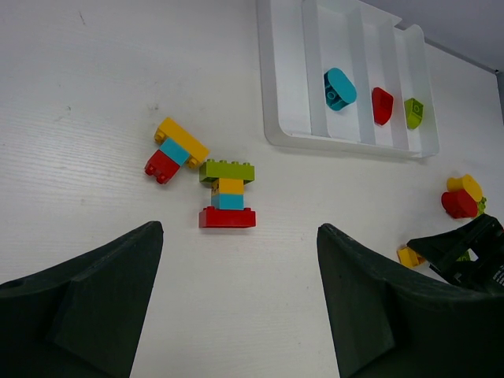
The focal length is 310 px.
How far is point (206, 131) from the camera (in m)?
0.402
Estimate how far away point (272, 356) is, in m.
0.388
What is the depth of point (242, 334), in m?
0.376
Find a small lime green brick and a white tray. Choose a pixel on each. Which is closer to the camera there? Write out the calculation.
Small lime green brick: pixel (413, 106), depth ≈ 55.9 cm
White tray: pixel (309, 37), depth ≈ 49.4 cm
Comparison: 49.4 < 55.9
Closer: white tray
